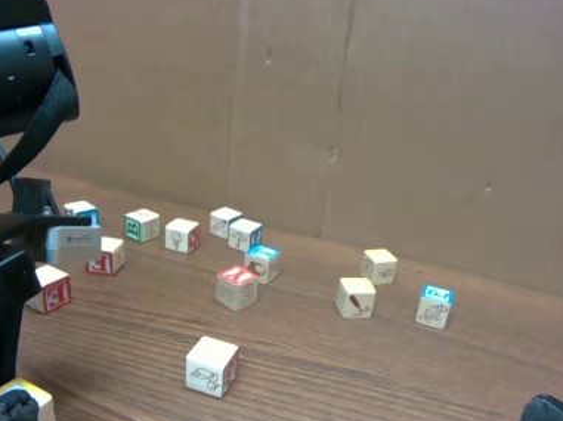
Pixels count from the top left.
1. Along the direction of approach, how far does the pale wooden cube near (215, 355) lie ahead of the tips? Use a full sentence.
Depth-wise, along the approach, the pale wooden cube near (215, 355) lies in front of the fingers by 218 millimetres.
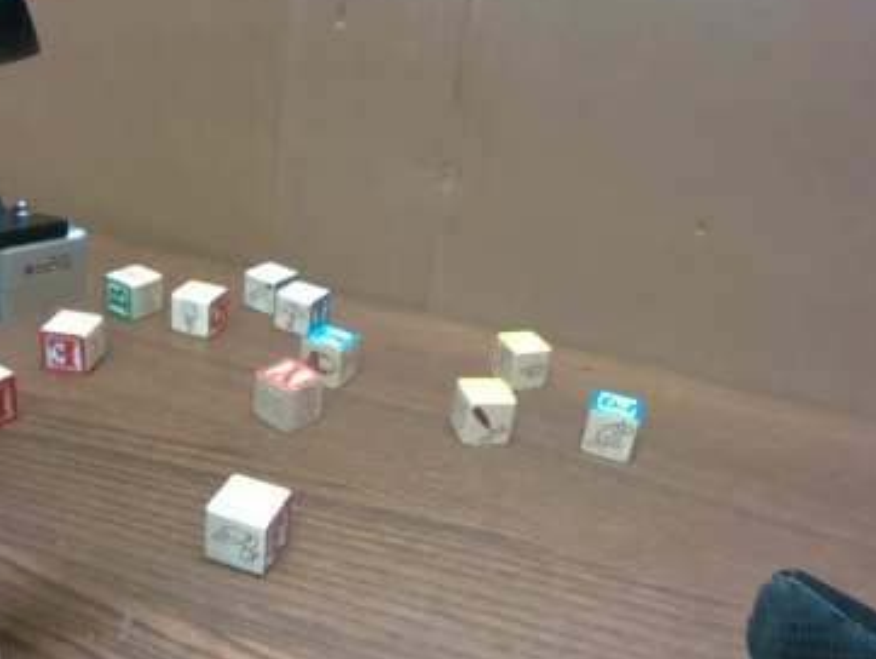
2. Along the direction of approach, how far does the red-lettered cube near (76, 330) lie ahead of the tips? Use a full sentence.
Depth-wise, along the approach, the red-lettered cube near (76, 330) lies in front of the fingers by 374 millimetres.
